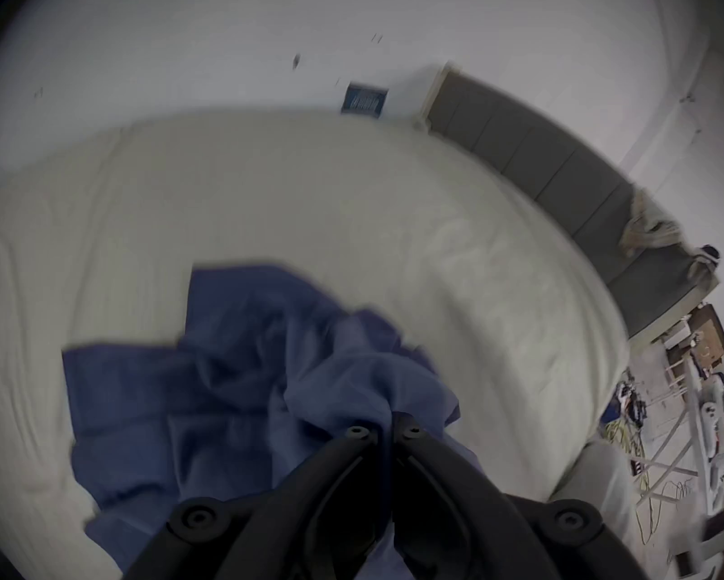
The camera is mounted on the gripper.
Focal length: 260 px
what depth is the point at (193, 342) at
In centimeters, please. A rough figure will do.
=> about 20 centimeters
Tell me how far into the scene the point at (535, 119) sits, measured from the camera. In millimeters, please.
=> about 549 millimeters
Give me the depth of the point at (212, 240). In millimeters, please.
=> about 293 millimeters
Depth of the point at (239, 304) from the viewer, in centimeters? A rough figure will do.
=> about 23 centimeters
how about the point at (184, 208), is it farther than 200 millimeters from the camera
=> yes
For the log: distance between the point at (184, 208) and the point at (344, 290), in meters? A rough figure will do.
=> about 0.27 meters
